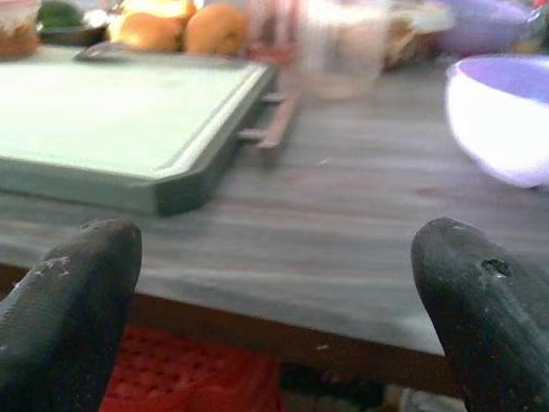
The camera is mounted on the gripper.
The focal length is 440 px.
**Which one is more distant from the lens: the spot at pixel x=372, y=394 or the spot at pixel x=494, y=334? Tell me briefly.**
the spot at pixel x=372, y=394

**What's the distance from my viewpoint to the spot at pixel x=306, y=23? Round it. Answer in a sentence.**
The spot at pixel x=306, y=23 sits about 42 cm away.

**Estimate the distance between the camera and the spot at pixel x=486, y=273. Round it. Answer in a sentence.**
Its depth is about 7 cm.

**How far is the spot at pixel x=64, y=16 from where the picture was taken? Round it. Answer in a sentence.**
The spot at pixel x=64, y=16 sits about 57 cm away.

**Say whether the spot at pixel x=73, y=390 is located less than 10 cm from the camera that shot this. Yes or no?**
yes

